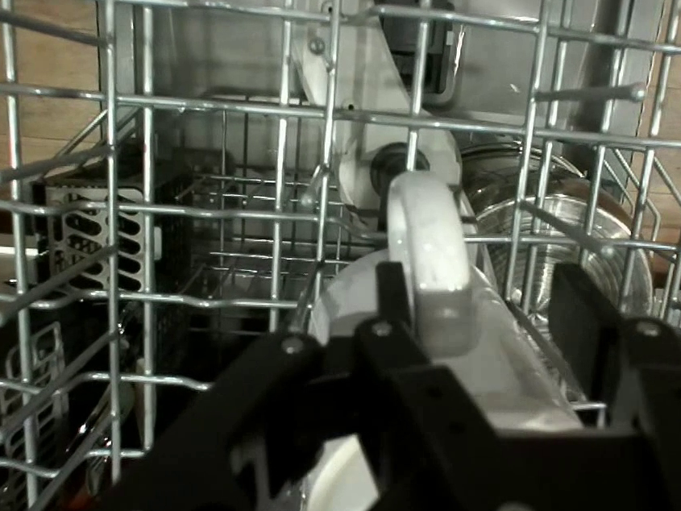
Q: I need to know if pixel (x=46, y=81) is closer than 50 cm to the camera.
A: No.
